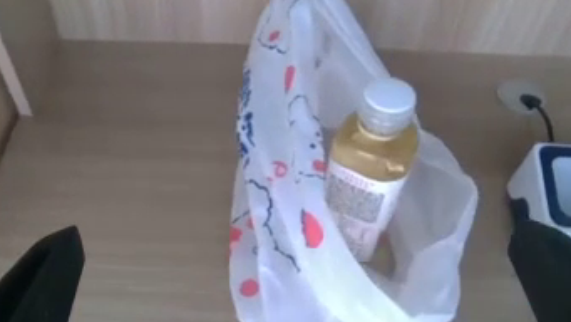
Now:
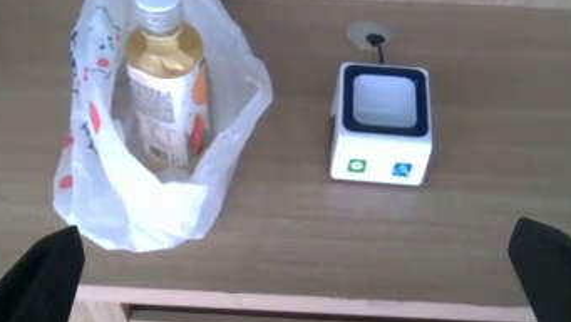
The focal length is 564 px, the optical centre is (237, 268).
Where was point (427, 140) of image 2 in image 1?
out of view
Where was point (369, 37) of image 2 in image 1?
[523, 99]
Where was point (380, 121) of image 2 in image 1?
out of view
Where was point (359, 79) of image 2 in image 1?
[556, 163]
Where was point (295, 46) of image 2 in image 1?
[445, 109]
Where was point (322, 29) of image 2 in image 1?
[469, 88]
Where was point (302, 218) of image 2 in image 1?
out of view
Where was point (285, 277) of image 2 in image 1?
out of view
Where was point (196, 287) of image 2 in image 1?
out of view
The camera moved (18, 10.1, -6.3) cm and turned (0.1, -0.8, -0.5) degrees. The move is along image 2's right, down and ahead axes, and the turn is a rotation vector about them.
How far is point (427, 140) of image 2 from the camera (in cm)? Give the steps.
In image 1: out of view, so can't triangulate
Estimated depth ≈ 54.3 cm
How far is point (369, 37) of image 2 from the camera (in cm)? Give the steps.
In image 1: (523, 99)
Lens distortion: small
Without the rotation = (523, 99) rotated by (-0.1, 0.8, 0.5) degrees = (534, 101)
Parallax in x = 534 - 369 = 165 px
Pixels from centre = 534 - 237 = 297 px
Depth = (focal length · move right - pixels from centre · move ahead) / parallax = (564 · 18 - 297 · (-6.3)) / 165 = (10152 - (-1871.1)) / 165 = 12023.1 / 165 = 72.9 cm
